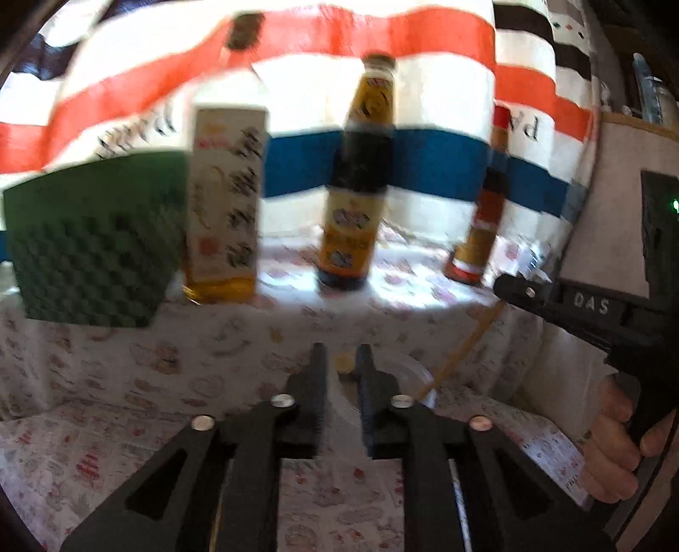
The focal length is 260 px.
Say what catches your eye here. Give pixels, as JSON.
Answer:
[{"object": "clear cup", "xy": [404, 374]}, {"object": "chopstick", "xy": [345, 365]}]

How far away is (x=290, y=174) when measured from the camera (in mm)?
231

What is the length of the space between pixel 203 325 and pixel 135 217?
0.10 m

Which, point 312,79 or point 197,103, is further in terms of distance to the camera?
point 312,79

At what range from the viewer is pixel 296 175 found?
0.23 m

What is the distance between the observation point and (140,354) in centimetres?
18.4

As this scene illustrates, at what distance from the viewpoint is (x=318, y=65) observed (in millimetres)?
178

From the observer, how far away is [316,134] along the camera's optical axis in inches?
8.54

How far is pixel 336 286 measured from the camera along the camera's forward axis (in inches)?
10.48

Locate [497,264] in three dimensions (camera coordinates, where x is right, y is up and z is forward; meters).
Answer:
(0.272, 0.032, 0.384)

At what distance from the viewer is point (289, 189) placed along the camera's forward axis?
24.0 centimetres

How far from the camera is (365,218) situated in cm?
23.5

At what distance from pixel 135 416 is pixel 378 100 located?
1.402 ft

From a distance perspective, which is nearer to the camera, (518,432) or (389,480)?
(389,480)

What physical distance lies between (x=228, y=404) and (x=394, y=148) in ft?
1.02

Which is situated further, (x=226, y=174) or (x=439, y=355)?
(x=439, y=355)

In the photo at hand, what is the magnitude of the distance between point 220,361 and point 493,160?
1.273 feet

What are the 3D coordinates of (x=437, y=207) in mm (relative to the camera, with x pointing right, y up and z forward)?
(91, 69, 218)
